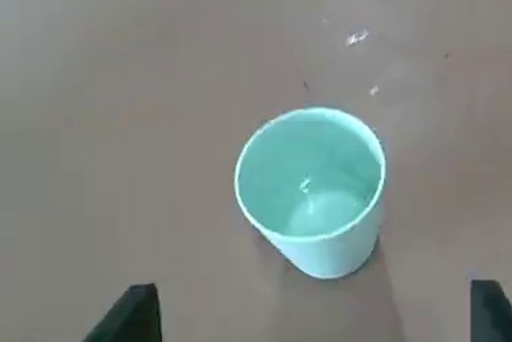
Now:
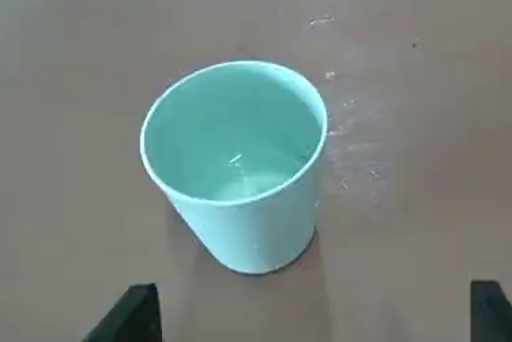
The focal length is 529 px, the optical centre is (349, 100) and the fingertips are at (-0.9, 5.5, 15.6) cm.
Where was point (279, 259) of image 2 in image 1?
[351, 267]
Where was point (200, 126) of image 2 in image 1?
[277, 163]
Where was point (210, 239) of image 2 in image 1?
[297, 259]
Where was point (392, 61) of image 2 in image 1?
[423, 74]
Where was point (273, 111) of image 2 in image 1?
[335, 145]
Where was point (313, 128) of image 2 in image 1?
[373, 163]
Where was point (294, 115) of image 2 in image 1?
[354, 148]
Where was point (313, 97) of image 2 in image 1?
[370, 139]
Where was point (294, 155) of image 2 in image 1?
[355, 177]
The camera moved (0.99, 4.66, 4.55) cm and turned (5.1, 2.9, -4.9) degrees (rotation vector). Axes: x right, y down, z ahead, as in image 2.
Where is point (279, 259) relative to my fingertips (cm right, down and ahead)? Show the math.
Match in image 1: (351, 267)
Lens distortion: small
With the camera's turn undone = (351, 267) rotated by (-5.1, -2.9, 4.9) degrees = (307, 319)
Shift in y = 319 - 259 = 60 px
Pixels from centre = 319 - 100 = 219 px
Depth = (focal length × move down - pixels from centre × move ahead) / shift = (529 × 4.66 - 219 × 4.55) / 60 = (2465.14 - 996.45) / 60 = 1468.69 / 60 = 24.5 cm
Right of the camera = (x - centre x) × depth / focal length = (279 - 349) × 24.5 / 529 = -3.2 cm
Down from the camera = (y - centre y) × depth / focal length = (259 - 100) × 24.5 / 529 = 7.4 cm
Offset = (right, down, depth) - fingertips = (-3.2, 7.4, 24.5) - (-0.9, 5.5, 15.6) = (-2.3, 1.9, 8.9) cm
If I closed now, would that point be between the fingertips? no
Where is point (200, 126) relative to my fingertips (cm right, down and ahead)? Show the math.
Match in image 1: (277, 163)
Lens distortion: small
With the camera's turn undone = (277, 163) rotated by (-5.1, -2.9, 4.9) degrees = (241, 204)
Shift in y = 204 - 126 = 78 px
Pixels from centre = 204 - 100 = 104 px
Depth = (focal length × move down - pixels from centre × move ahead) / shift = (529 × 4.66 - 104 × 4.55) / 78 = (2465.14 - 473.2) / 78 = 1991.94 / 78 = 25.5 cm
Right of the camera = (x - centre x) × depth / focal length = (200 - 349) × 25.5 / 529 = -7.2 cm
Down from the camera = (y - centre y) × depth / focal length = (126 - 100) × 25.5 / 529 = 1.3 cm
Offset = (right, down, depth) - fingertips = (-7.2, 1.3, 25.5) - (-0.9, 5.5, 15.6) = (-6.3, -4.2, 9.9) cm
If I closed now, would that point be between the fingertips? no
